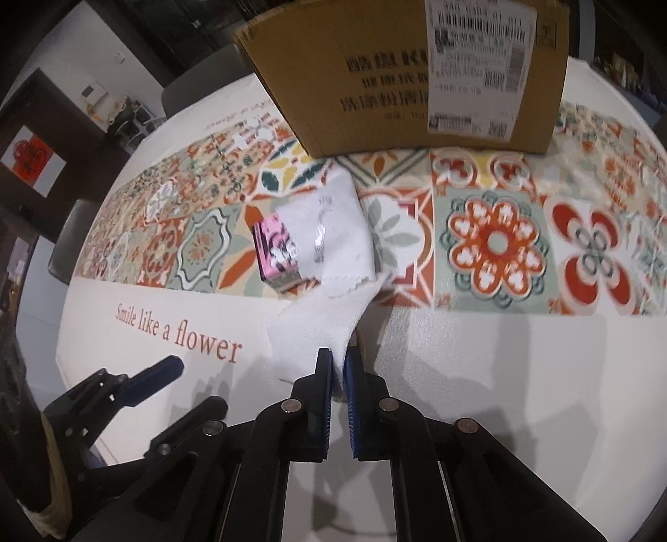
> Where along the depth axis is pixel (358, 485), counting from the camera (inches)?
5.0
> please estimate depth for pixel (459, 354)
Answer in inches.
5.4
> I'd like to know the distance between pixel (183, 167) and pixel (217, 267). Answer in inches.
10.7
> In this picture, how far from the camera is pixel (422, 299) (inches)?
6.1
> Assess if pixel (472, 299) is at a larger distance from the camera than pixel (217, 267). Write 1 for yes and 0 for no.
0
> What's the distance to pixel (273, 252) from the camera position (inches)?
6.7
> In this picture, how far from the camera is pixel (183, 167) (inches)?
13.8
